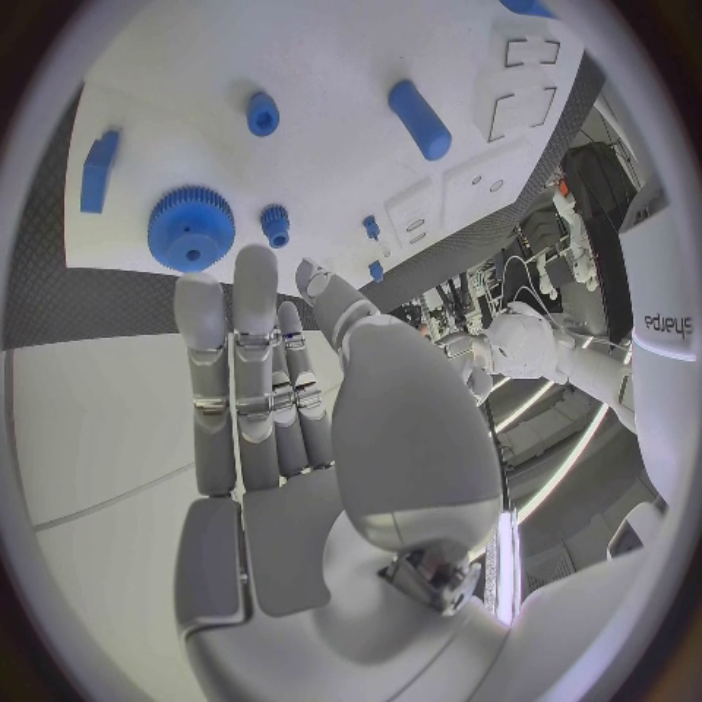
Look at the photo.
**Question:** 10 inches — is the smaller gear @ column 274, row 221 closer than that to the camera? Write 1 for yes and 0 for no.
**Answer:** 1

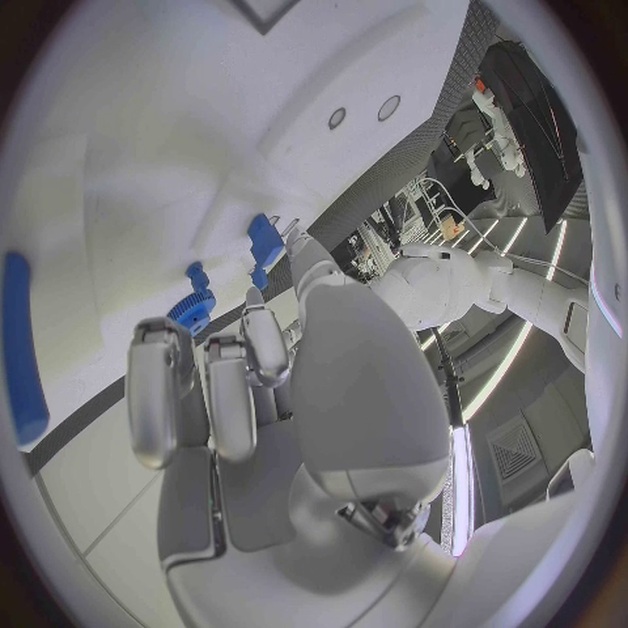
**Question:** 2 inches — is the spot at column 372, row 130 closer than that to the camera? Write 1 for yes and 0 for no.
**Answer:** 0

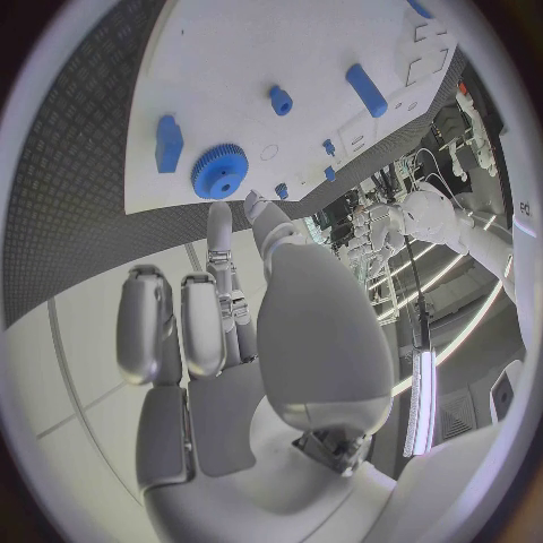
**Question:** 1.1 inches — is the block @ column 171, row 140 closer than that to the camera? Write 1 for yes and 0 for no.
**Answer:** 0

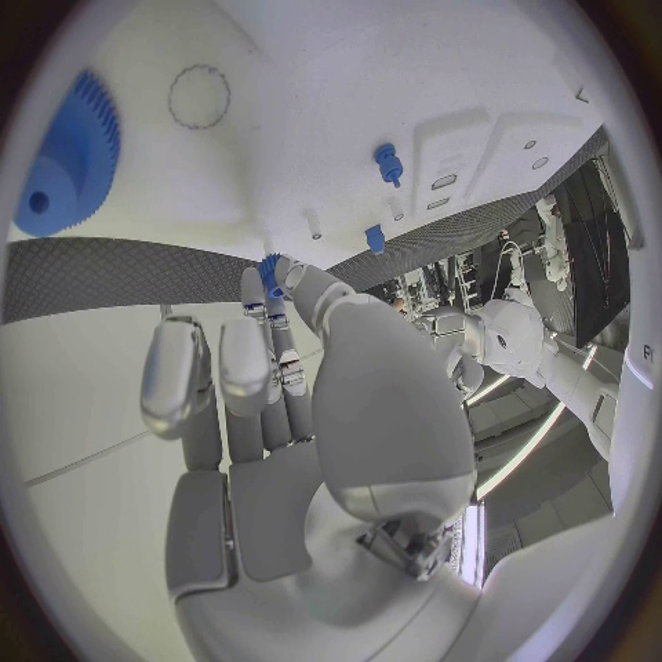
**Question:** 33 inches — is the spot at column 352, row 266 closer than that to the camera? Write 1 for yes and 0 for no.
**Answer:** 1

